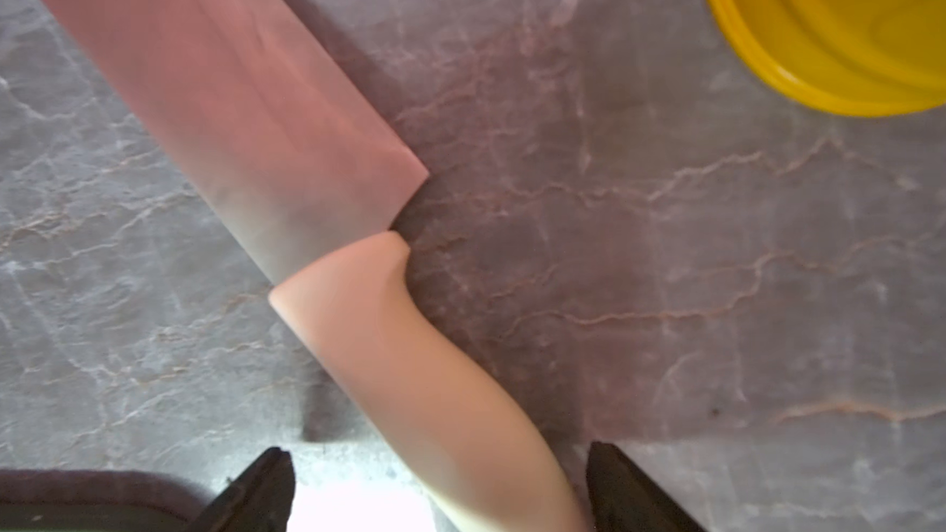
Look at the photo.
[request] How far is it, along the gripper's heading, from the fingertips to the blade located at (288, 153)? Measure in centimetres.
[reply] 3.4
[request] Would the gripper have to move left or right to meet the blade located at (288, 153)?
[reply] left
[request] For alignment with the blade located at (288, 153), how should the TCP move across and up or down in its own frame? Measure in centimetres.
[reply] left 3.9, up 7.0
